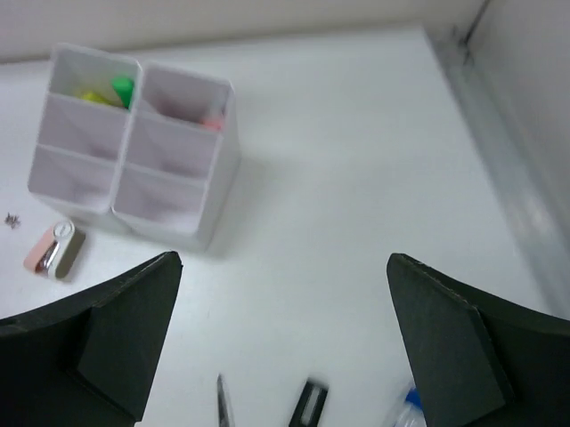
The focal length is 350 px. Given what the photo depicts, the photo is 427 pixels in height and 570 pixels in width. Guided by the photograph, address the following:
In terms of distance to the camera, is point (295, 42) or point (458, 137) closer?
point (458, 137)

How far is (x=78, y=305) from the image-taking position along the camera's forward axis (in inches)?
3.51

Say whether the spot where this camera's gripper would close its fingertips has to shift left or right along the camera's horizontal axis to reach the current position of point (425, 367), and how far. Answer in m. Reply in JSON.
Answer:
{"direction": "right", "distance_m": 0.045}

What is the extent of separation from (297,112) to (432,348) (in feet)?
1.359

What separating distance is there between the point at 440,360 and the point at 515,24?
0.603 m

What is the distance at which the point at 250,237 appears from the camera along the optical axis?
1.352 feet

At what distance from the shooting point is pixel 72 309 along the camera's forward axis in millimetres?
86

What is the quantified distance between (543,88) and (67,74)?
1.986 feet

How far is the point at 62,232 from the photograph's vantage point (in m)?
0.387

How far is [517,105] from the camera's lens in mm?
502

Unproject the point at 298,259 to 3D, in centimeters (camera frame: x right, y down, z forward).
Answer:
(2.0, 5.4, 40.3)

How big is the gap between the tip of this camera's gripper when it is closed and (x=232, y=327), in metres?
0.254

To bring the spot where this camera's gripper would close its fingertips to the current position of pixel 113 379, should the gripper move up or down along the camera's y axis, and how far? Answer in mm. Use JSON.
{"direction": "down", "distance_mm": 25}

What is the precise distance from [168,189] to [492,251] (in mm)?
377

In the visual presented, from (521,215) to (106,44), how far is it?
0.625 meters

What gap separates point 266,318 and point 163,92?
26.6cm

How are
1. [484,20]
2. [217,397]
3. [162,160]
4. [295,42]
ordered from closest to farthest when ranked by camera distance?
1. [217,397]
2. [162,160]
3. [295,42]
4. [484,20]

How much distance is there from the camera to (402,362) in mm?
362

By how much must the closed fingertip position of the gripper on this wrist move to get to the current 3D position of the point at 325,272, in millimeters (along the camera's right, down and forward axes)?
(49, 48, 248)

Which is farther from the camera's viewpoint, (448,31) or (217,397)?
(448,31)

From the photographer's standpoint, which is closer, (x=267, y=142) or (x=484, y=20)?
(x=267, y=142)

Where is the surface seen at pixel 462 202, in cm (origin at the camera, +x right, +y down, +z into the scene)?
(22.3, -1.2, 43.0)

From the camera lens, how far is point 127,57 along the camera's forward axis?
513 millimetres

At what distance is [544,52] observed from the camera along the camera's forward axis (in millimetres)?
475

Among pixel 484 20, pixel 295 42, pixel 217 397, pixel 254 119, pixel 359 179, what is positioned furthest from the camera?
pixel 484 20

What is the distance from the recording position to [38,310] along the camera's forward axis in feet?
0.285

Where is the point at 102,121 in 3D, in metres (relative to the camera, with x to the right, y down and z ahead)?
(-0.195, -0.099, 0.380)
